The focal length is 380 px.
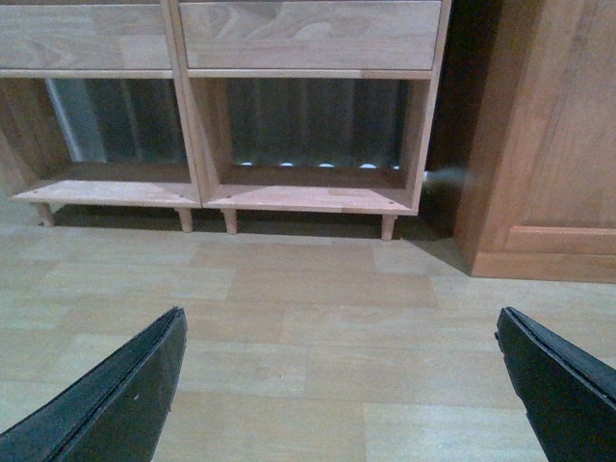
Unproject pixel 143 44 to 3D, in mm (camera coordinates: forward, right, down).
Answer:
(889, -385, -447)

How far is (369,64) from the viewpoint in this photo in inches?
34.11

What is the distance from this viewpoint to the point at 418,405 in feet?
2.211

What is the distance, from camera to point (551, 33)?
0.714m

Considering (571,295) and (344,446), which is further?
(571,295)

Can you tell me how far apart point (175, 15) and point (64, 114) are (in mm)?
700

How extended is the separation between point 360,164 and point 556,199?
604 millimetres

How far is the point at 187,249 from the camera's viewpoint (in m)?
1.086

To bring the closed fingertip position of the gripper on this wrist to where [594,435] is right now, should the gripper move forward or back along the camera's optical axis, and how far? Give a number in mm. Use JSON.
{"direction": "back", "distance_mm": 29}

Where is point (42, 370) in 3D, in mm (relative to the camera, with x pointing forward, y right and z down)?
(739, -517, 262)

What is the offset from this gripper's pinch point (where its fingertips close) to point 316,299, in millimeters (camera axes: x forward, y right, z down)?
(810, 11, 130)

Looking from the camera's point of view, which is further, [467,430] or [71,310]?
[71,310]

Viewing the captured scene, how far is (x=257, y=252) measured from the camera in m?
1.068

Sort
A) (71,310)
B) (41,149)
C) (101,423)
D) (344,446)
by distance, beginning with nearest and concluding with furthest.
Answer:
(101,423) < (344,446) < (71,310) < (41,149)

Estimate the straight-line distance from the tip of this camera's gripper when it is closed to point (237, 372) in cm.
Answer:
69.9

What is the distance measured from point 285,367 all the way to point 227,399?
0.407 feet

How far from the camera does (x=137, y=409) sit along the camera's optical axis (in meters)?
0.077

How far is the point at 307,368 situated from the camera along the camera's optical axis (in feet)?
2.450

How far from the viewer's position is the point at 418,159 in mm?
990

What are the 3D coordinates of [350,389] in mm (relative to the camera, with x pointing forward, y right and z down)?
(706, 79, 284)

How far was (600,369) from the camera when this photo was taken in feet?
0.247

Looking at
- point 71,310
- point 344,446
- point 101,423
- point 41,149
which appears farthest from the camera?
point 41,149

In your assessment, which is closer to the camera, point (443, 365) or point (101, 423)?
point (101, 423)

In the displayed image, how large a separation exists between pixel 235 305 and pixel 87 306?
1.146 ft

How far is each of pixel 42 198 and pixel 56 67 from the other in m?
0.419

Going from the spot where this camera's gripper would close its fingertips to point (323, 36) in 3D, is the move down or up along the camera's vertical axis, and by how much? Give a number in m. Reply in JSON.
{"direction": "up", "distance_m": 0.464}

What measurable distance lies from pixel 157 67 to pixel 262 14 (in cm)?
28.7
